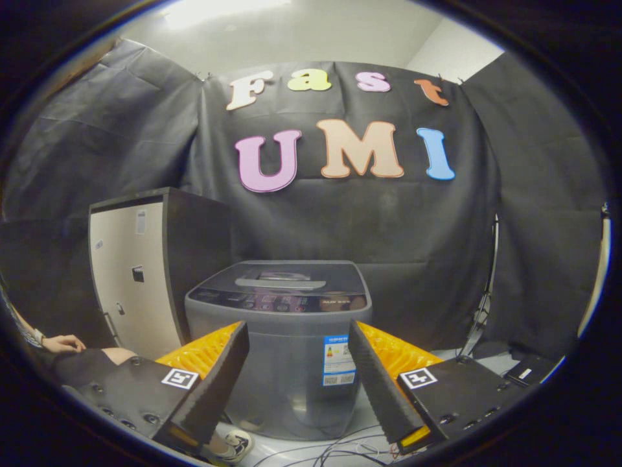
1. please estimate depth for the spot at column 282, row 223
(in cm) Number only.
83.1
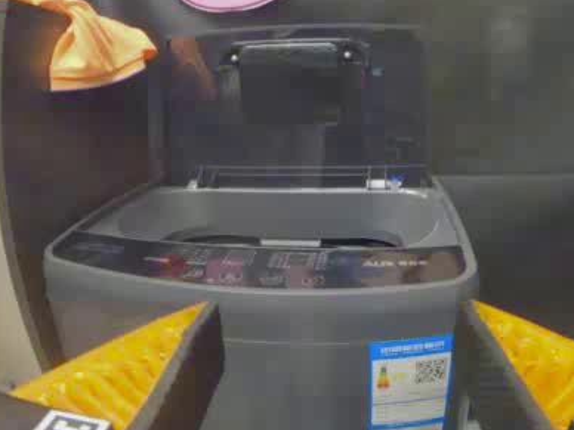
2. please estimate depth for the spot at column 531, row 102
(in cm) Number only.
71.6
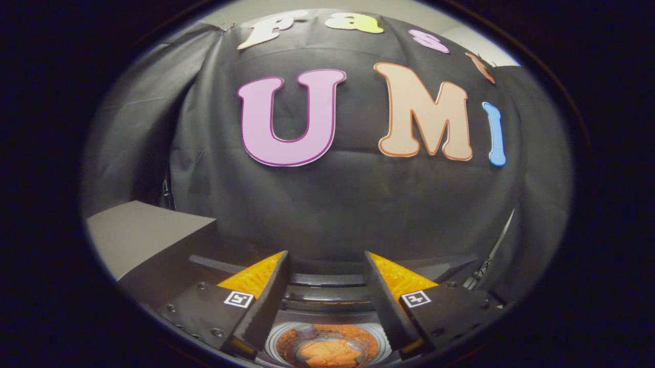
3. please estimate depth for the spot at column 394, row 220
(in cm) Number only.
42.2
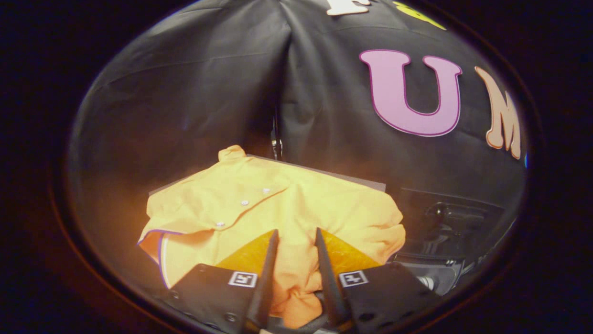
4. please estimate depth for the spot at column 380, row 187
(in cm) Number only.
24.6
